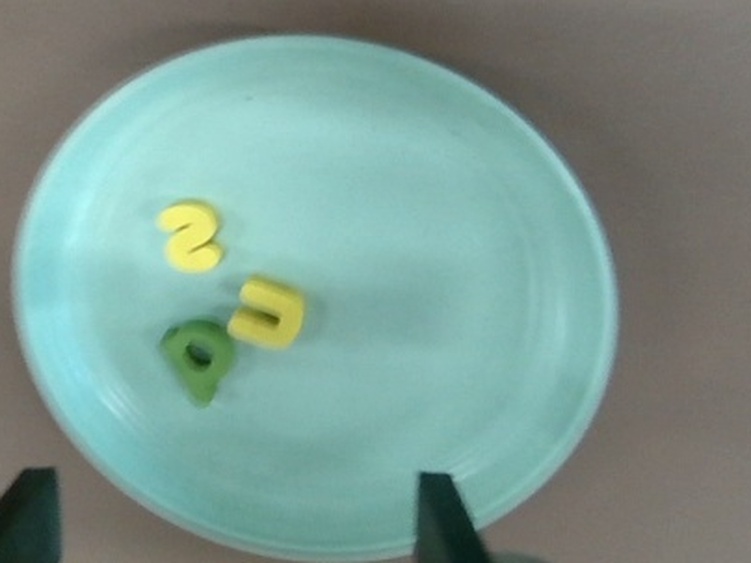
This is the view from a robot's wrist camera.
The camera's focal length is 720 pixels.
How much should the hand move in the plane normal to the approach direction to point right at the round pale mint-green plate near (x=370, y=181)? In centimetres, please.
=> Right 3.8 cm; up 7.0 cm.
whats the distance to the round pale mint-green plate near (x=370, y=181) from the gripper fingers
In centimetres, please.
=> 11.7 cm.
